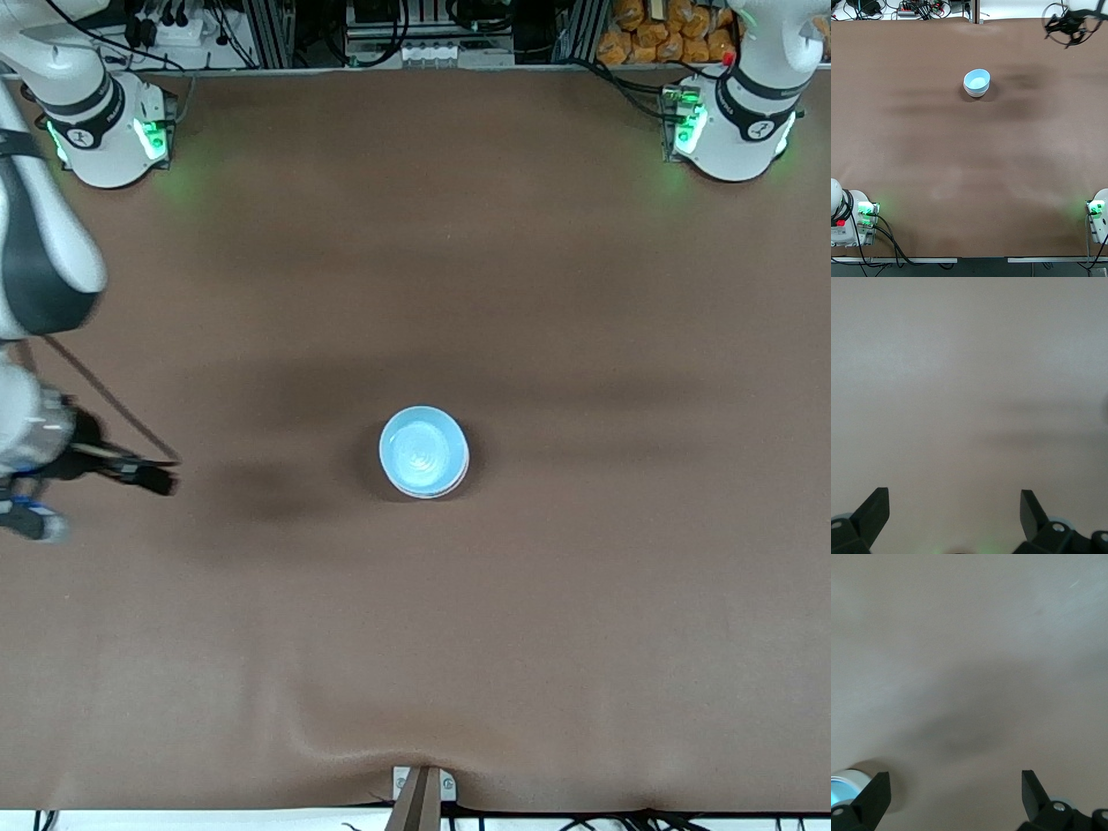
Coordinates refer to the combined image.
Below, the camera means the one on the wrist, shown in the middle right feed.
| d(the white wall at pixel column 955, row 392, the spot at column 908, row 338) | 189 millimetres |
| the white wall at pixel column 955, row 392 depth (from camera) | 612 millimetres |
| the spot at column 1060, row 514 depth value | 673 millimetres |
| line length the spot at column 1060, row 514 to the spot at column 886, row 343 | 704 millimetres |
| the spot at column 886, row 343 distance to camera | 588 millimetres |
| depth at the spot at column 1056, row 462 | 649 millimetres |
